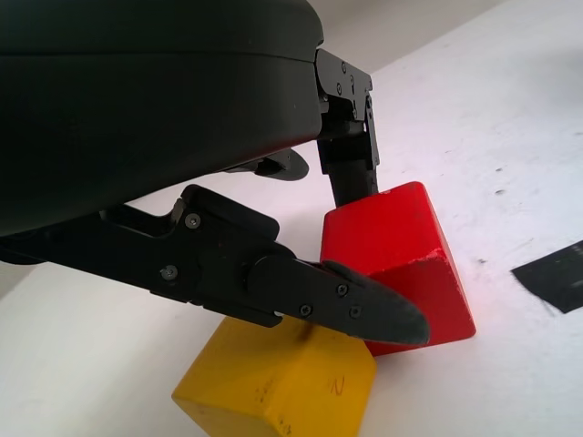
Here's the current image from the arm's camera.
Tell me the distance from the camera to the yellow block at (282, 383). Answer in inches. Digits only.
=> 4
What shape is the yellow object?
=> A cube or box shape
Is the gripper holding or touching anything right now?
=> It seems to be touching a red block
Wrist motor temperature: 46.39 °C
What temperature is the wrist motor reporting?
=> 46.39 °C
Could you tell me how far apart the yellow block at (282, 383) and pixel (530, 269) really are? Answer in inches. Digits only.
=> 5
For this photo, is pixel (530, 269) or pixel (168, 382) closer to the camera?
=> pixel (530, 269)
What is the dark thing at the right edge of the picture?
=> A flat black strip, possibly tape
